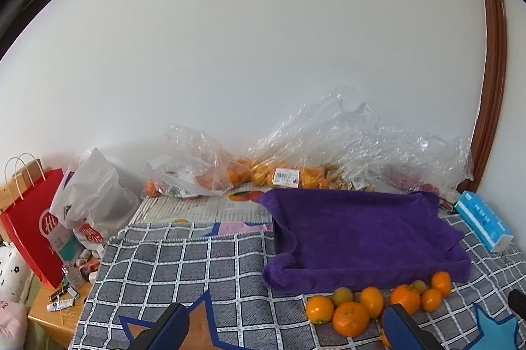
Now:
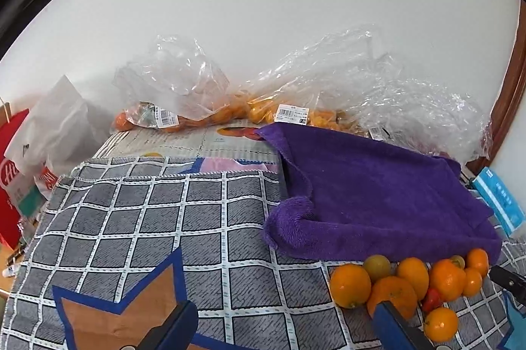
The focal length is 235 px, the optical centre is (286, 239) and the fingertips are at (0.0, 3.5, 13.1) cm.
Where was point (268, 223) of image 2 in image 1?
[264, 272]
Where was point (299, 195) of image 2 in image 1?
[283, 251]
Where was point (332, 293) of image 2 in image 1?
[308, 315]
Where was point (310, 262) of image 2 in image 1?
[295, 295]
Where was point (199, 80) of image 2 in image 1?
[209, 161]
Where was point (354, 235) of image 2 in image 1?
[322, 276]
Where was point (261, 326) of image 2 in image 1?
[260, 336]
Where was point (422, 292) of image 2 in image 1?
[376, 312]
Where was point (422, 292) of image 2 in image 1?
[375, 312]
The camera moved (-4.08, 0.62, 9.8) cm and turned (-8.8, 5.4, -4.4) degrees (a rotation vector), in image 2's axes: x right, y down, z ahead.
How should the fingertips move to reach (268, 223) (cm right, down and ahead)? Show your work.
Same point in image 1: (264, 272)
Lens distortion: small
With the camera's turn undone = (264, 272) rotated by (8.8, -5.4, 4.4) degrees = (241, 233)
Shift in x = 241 - 268 = -27 px
Pixels from centre = 241 - 286 = -45 px
Depth = (focal length * move right - pixels from centre * move ahead) / shift = (235 * (-4.08) - (-45) * 9.8) / (-27) = (-958.8 - (-441)) / (-27) = -517.8 / (-27) = 19.2 cm
Right of the camera = (x - centre x) * depth / focal length = (268 - 286) * 19.2 / 235 = -1.5 cm
Down from the camera = (y - centre y) * depth / focal length = (223 - 239) * 19.2 / 235 = -1.3 cm
Offset = (right, down, depth) - fingertips = (-1.5, -1.3, 19.2) - (0.0, 3.5, 13.1) = (-1.5, -4.8, 6.1) cm
Is that point where the fingertips would close? no
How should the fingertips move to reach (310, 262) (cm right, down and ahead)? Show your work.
Same point in image 1: (295, 295)
Lens distortion: small
With the camera's turn undone = (295, 295) rotated by (8.8, -5.4, 4.4) degrees = (270, 258)
Shift in x = 270 - 310 = -40 px
Pixels from centre = 270 - 286 = -16 px
Depth = (focal length * move right - pixels from centre * move ahead) / shift = (235 * (-4.08) - (-16) * 9.8) / (-40) = (-958.8 - (-156.8)) / (-40) = -802 / (-40) = 20.1 cm
Right of the camera = (x - centre x) * depth / focal length = (310 - 286) * 20.1 / 235 = 2.1 cm
Down from the camera = (y - centre y) * depth / focal length = (262 - 239) * 20.1 / 235 = 2.0 cm
Offset = (right, down, depth) - fingertips = (2.1, 2.0, 20.1) - (0.0, 3.5, 13.1) = (2.1, -1.5, 7.0) cm
Is that point where the fingertips would close? no
